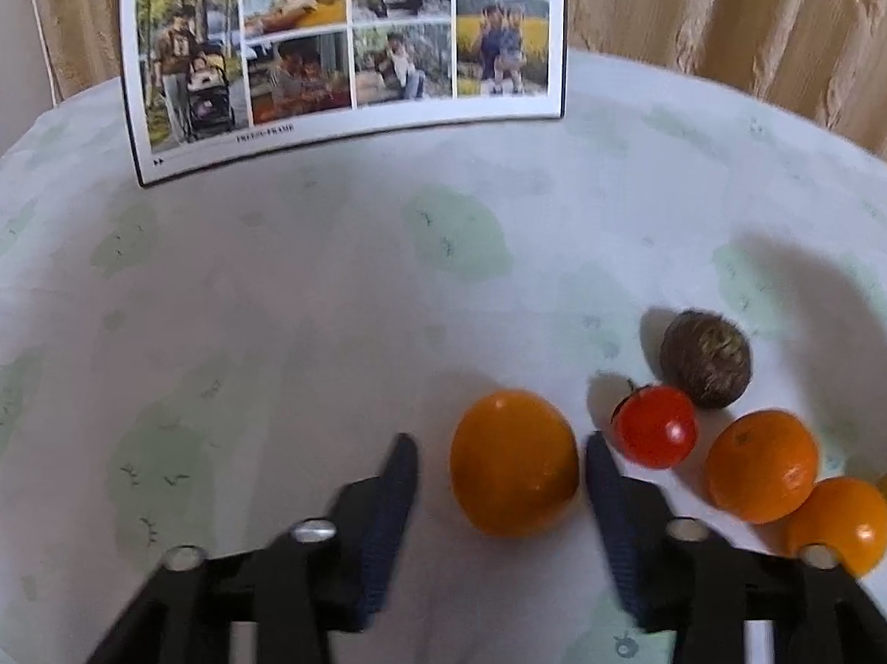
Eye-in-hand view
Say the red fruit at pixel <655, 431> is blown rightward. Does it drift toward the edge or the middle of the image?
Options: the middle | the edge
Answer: the edge
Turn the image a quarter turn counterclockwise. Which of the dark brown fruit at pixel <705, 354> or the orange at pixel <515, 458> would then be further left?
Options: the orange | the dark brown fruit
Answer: the dark brown fruit
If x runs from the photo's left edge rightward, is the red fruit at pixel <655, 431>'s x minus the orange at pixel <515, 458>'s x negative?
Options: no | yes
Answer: no
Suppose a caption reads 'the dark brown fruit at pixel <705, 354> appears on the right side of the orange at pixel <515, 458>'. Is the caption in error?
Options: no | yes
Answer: no
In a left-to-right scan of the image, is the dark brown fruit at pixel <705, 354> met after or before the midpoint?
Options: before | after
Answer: after
